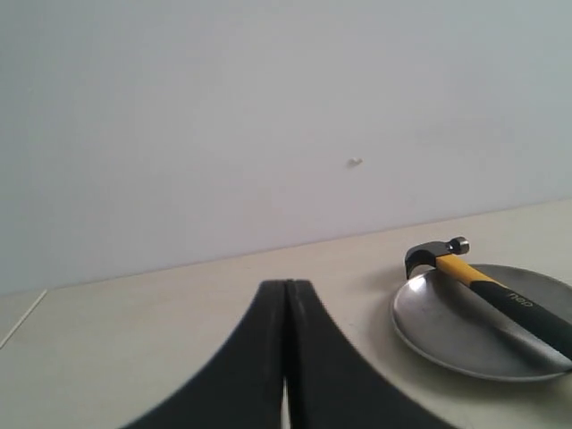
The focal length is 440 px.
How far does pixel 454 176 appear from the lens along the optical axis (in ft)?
2.203

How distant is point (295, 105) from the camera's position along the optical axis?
0.611m

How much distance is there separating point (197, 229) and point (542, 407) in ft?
1.576

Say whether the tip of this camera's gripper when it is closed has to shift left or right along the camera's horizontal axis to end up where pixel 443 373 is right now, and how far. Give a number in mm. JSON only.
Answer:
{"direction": "right", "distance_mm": 143}

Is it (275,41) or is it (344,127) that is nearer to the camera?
(275,41)

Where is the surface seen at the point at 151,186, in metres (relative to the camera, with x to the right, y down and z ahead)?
(-0.193, -0.012, 0.641)

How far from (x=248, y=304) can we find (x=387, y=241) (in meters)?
0.238

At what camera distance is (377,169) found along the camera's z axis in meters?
0.658

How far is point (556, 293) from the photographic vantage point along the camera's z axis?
47.6 cm

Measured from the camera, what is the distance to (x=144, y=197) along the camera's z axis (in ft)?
2.125

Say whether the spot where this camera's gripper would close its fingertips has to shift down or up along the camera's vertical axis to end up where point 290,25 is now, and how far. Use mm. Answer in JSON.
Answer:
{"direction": "up", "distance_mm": 250}

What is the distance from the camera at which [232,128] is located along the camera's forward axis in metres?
0.617

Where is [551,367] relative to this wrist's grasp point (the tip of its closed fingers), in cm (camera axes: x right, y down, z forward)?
(23.1, 11.9, 26.7)

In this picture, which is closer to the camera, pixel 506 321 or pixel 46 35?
pixel 506 321

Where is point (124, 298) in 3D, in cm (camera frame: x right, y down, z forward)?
(-22.9, 14.9, 63.4)

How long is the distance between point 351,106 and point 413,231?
0.725ft

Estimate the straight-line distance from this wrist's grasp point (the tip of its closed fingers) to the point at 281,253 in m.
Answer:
0.571

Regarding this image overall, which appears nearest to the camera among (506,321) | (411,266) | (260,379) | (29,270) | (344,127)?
(260,379)

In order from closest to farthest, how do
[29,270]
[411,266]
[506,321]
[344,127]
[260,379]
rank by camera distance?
[260,379], [506,321], [411,266], [344,127], [29,270]

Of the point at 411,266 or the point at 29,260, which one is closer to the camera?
the point at 411,266

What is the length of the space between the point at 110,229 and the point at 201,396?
648 mm

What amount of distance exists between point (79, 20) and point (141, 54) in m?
0.080

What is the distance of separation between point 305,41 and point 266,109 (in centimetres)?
10.2

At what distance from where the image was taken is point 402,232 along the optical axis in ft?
2.260

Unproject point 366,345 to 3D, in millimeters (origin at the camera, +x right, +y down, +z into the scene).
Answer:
(85, 156, 456)

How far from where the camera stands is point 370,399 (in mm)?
66

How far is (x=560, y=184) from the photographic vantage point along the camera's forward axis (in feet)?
2.265
